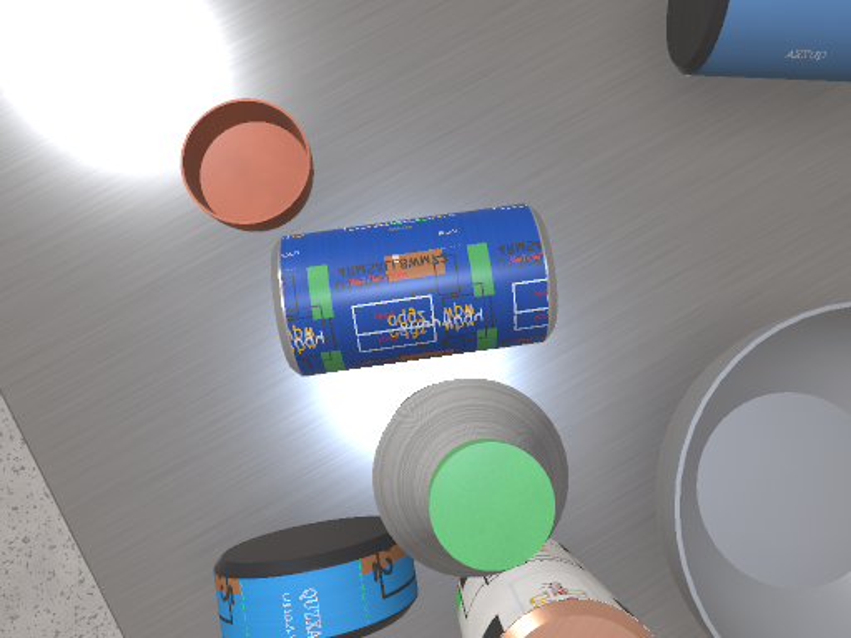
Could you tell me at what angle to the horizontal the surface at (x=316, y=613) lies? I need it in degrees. 7 deg.
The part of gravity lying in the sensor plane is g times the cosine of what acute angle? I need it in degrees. 84 deg.
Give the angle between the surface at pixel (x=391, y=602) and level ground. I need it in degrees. 50 deg.
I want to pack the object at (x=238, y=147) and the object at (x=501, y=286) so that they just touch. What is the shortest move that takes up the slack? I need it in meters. 0.014 m.
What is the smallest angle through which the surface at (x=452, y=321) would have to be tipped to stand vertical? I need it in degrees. 53 deg.
